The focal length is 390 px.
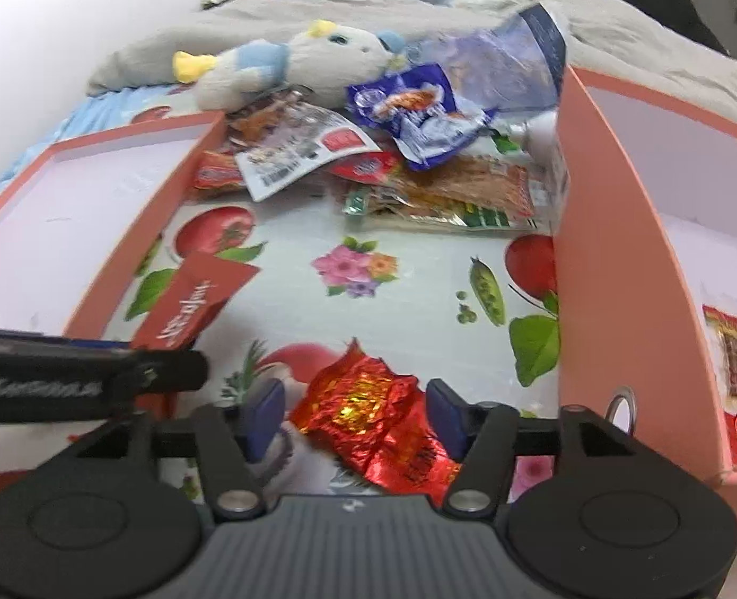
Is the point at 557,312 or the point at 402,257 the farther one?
the point at 402,257

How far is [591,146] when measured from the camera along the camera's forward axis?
0.603 feet

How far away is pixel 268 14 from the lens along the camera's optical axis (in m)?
0.541

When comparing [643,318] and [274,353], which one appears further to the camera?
[274,353]

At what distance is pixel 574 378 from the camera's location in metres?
0.175

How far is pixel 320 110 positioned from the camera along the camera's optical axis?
0.329 m

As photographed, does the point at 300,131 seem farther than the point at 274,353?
Yes

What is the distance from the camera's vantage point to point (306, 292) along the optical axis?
0.249 metres

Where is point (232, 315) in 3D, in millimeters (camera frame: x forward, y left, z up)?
(238, 86, -10)

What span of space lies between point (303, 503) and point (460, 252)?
0.235m

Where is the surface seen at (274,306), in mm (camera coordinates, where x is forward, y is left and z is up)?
(242, 59, -4)

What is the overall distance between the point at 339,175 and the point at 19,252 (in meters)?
0.355

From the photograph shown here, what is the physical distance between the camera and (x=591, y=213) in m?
0.181

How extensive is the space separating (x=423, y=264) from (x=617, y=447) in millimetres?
204

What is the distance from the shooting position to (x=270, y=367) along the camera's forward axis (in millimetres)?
213

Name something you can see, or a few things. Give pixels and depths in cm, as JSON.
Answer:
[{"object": "foil packet", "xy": [370, 416], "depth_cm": 15.0}]

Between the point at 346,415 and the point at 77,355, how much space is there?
101mm

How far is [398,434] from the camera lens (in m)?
0.147
